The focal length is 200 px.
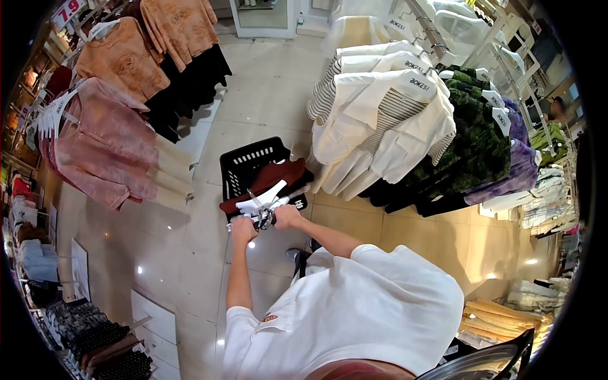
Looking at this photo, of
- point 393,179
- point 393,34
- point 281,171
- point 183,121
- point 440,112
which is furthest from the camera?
point 183,121

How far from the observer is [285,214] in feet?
2.011

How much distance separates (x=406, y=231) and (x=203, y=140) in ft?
6.491

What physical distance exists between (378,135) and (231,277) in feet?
1.976

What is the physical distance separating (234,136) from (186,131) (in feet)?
1.622

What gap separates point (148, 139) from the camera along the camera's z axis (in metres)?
0.771

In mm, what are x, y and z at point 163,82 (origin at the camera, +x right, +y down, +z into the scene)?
(-783, -577, 862)

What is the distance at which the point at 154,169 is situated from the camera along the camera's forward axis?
88.1cm

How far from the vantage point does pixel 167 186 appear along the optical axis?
1.091 m

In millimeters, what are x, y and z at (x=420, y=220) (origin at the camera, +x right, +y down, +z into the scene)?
(1140, 380, 1458)

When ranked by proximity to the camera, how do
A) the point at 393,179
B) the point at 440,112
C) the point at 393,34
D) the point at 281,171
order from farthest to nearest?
1. the point at 281,171
2. the point at 393,179
3. the point at 393,34
4. the point at 440,112

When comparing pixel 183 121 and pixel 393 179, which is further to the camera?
pixel 183 121

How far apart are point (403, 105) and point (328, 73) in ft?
0.714

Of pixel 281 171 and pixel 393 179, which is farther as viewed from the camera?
pixel 281 171

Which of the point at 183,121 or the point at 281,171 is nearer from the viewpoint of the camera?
the point at 281,171

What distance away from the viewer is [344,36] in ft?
1.718

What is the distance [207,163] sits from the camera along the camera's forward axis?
154.0 centimetres

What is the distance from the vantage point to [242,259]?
1.657 feet

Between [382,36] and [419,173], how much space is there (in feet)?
2.064

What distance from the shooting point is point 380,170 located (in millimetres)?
728

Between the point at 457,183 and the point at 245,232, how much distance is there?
0.911m

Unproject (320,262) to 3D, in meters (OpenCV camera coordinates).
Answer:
(0.079, 0.257, 0.556)

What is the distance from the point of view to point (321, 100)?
49.9cm
